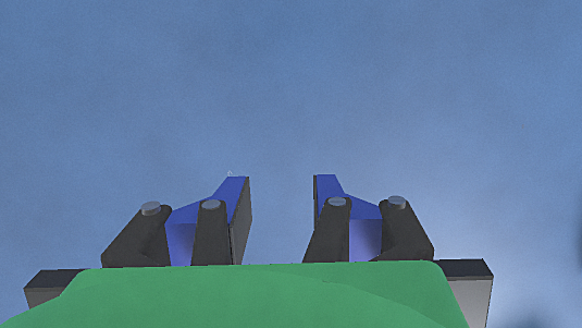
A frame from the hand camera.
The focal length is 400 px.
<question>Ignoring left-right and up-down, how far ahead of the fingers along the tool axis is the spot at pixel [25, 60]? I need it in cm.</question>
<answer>7</answer>
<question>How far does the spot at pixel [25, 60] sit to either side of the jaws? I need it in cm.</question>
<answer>12 to the left</answer>
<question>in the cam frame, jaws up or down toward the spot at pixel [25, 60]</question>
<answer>up</answer>
